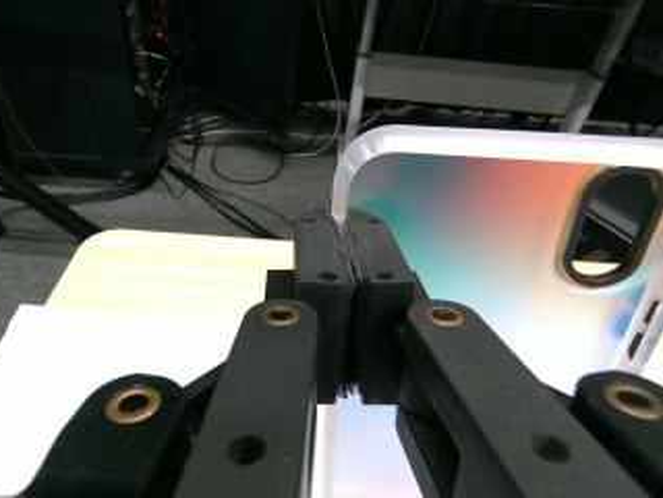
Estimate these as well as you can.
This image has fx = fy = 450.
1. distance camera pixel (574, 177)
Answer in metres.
0.121 m
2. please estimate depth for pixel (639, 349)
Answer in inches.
6.1 in
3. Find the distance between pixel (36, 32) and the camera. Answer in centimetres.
106.1 cm
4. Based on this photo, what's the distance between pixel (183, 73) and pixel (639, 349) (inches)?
67.3 in
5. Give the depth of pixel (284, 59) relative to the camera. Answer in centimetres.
136.0 cm
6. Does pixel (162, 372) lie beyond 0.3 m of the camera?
nope
